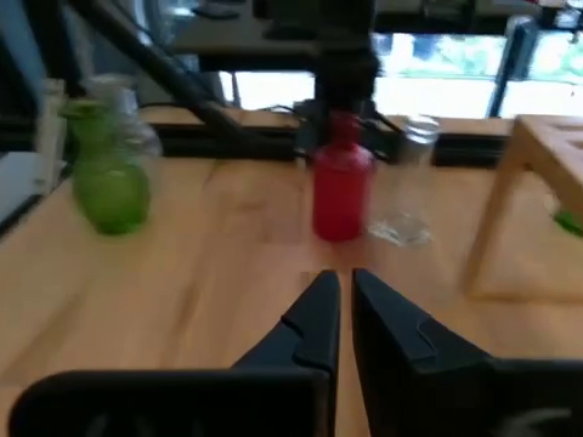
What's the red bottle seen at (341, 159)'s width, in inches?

2.2 inches

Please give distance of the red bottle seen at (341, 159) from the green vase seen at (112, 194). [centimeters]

23.3 centimeters

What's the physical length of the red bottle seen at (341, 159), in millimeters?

133 millimeters

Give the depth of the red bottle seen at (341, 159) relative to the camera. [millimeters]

380 millimeters

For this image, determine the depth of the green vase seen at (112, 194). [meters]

0.396 meters

